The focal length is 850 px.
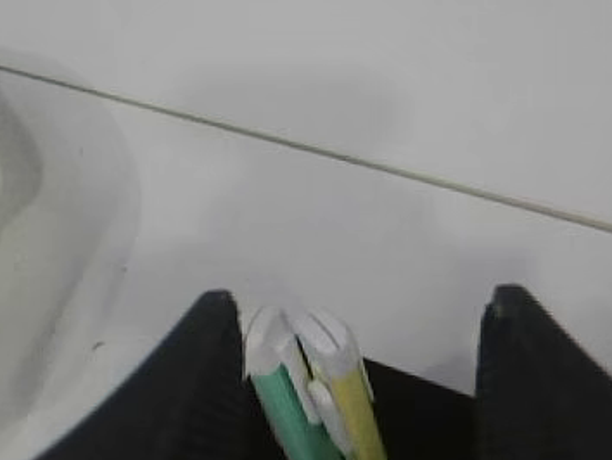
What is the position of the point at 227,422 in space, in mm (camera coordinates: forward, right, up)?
(110, -10, -24)

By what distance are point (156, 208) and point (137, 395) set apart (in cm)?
27.6

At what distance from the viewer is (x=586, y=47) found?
14.91 inches

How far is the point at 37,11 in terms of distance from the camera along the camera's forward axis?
42.1cm

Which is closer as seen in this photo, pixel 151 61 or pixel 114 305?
pixel 114 305

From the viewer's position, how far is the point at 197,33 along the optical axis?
405 mm

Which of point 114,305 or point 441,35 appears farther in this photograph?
point 441,35

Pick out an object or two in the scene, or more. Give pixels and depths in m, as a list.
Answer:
- green knife [301, 445]: 0.222 m
- yellow knife [363, 445]: 0.223 m

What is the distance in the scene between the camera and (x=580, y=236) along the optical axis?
337 mm

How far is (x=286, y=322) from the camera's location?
208 millimetres

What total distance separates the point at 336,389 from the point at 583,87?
222 mm

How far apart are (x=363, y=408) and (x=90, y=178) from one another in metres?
0.201

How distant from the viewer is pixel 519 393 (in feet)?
0.314

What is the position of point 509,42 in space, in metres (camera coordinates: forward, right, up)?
(0.385, 0.095, 0.087)

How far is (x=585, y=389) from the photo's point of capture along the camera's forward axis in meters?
0.089

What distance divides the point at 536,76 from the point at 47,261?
0.225 metres

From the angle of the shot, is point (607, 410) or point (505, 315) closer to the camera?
point (607, 410)

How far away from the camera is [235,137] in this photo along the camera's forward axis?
1.233ft
